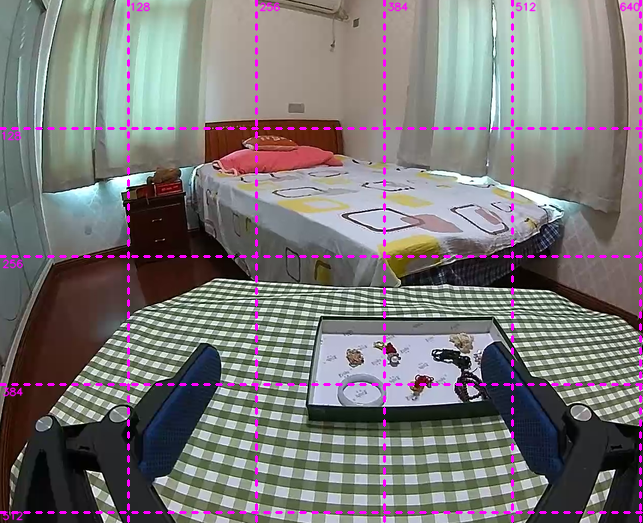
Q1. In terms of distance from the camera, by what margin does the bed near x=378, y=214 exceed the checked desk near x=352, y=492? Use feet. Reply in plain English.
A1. The extra depth of the bed near x=378, y=214 over the checked desk near x=352, y=492 is 2.5 ft.

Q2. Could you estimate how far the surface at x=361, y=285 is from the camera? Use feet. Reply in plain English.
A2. The camera's distance to the surface at x=361, y=285 comes out to 2.7 ft.

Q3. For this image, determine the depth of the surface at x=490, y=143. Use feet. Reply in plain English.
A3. From where the picture was taken, the surface at x=490, y=143 is about 5.7 ft away.

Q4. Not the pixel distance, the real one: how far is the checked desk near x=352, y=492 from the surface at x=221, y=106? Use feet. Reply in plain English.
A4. Straight-line distance, the checked desk near x=352, y=492 to the surface at x=221, y=106: 8.9 ft.

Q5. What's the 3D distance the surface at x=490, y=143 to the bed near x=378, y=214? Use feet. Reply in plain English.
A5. The straight-line distance between the surface at x=490, y=143 and the bed near x=378, y=214 is 4.2 ft.

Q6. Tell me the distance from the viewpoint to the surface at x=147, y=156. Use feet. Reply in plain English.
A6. From where the picture was taken, the surface at x=147, y=156 is about 6.8 ft away.

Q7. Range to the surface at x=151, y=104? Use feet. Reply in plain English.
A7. Relative to the camera, the surface at x=151, y=104 sits at a depth of 6.4 ft.

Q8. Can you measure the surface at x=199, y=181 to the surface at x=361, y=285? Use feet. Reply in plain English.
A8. A straight line from the surface at x=199, y=181 to the surface at x=361, y=285 would be 5.8 ft long.

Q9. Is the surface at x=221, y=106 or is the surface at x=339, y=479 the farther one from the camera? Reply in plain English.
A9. In terms of distance to the camera, between the surface at x=221, y=106 and the surface at x=339, y=479 the larger belongs to the surface at x=221, y=106.

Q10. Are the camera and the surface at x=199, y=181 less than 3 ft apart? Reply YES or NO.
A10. NO

